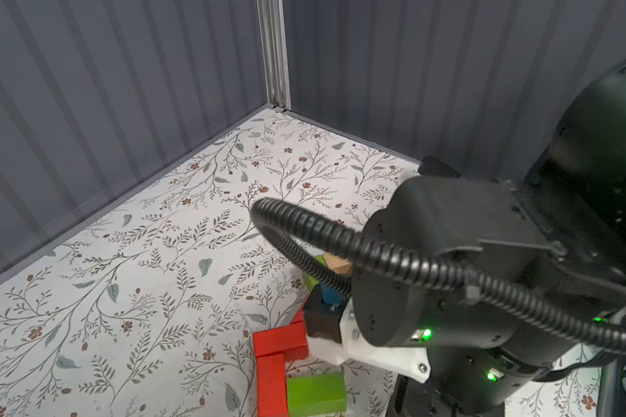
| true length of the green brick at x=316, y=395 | 0.06 m |
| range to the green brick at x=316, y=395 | 0.36 m |
